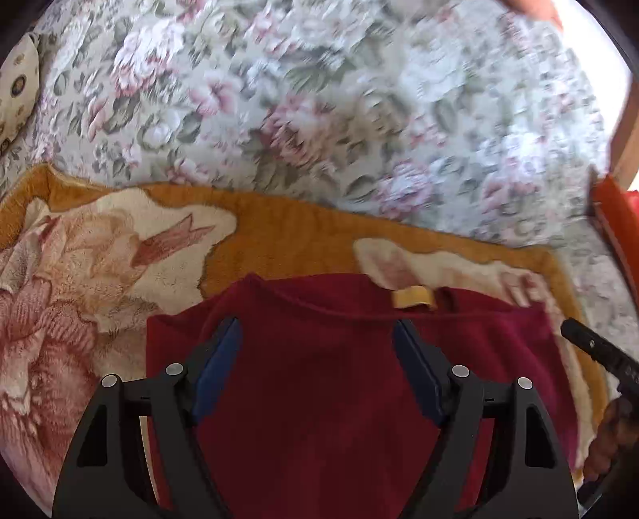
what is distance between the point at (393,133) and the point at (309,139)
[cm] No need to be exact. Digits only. 10
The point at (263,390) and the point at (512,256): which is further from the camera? point at (512,256)
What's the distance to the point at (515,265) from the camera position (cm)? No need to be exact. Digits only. 32
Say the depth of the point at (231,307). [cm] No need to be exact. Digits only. 17
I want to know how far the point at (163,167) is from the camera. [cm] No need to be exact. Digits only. 25
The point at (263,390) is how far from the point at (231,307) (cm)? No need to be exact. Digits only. 6
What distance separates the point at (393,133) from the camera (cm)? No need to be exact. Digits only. 26
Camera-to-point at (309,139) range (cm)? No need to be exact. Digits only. 25
